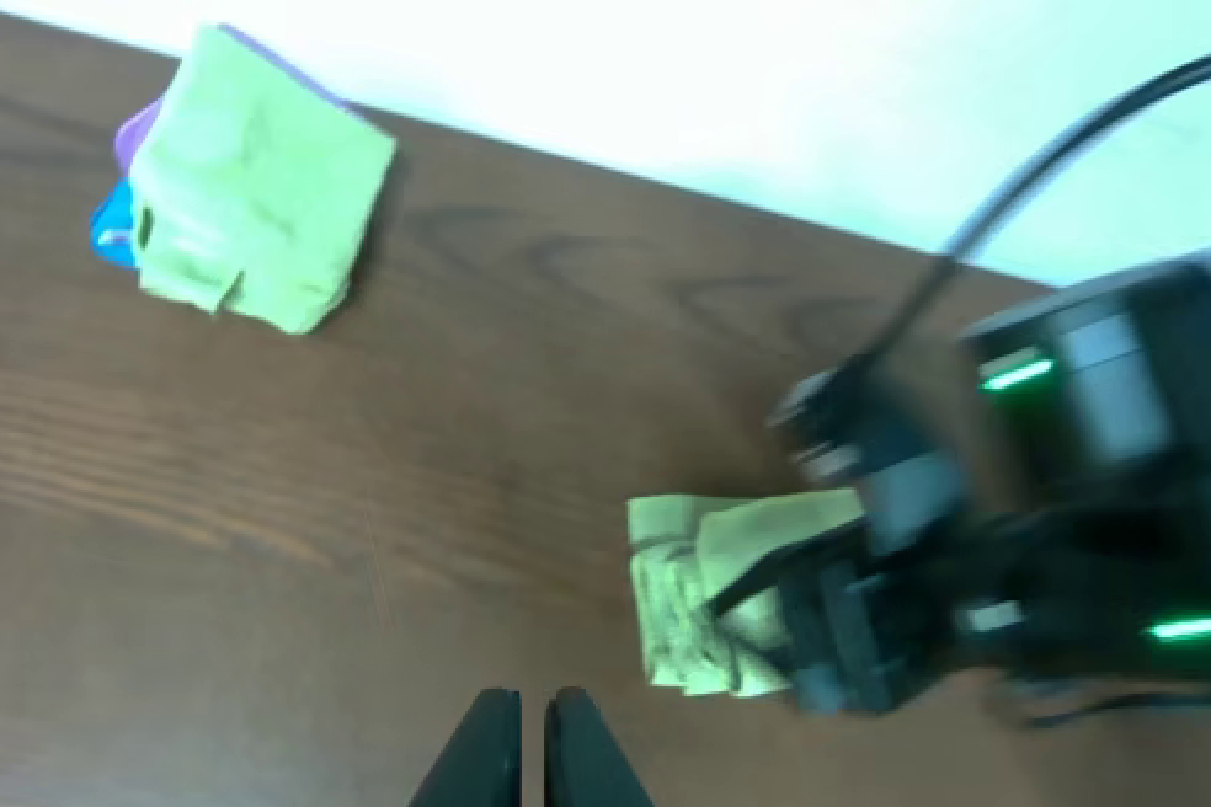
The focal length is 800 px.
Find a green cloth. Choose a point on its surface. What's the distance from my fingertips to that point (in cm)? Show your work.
Where the fingertips would meet: pixel (519, 726), depth ≈ 9.5 cm
Green cloth: pixel (262, 161), depth ≈ 46.1 cm
Ahead = object depth - fingertip depth = 46.1 - 9.5 = 36.6 cm
Right of the fingertips ≈ -15.3 cm
Down from the fingertips ≈ -19.7 cm
Distance = sqrt(ahead^2 + right^2 + down^2) = sqrt(36.6^2 + (-15.3)^2 + (-19.7)^2) = 44.3 cm
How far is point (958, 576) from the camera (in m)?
0.282
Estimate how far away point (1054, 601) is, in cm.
25.1
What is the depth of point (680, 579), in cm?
49.2
